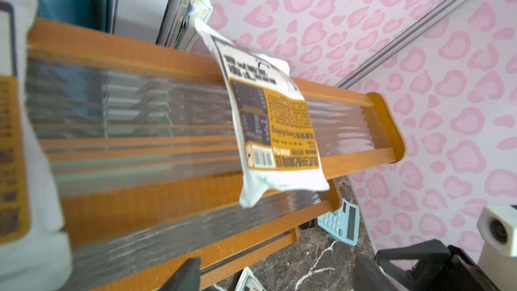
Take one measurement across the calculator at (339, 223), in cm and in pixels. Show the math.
Actual size ≈ 11.7 cm
Opposite edges: (333, 238), (350, 202)
Apparent size = √((350 − 333)² + (238 − 202)²) = 40 px
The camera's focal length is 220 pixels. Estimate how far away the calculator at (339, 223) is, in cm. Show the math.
Distance = focal length × actual size ÷ apparent size = 220 × 11.7 ÷ 40 = 64.3 cm
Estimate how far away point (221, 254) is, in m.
0.245
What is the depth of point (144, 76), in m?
0.129
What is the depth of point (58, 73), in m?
0.101
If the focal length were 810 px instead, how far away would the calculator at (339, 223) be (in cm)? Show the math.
Distance = focal length × actual size ÷ apparent size = 810 × 11.7 ÷ 40 = 236.9 cm
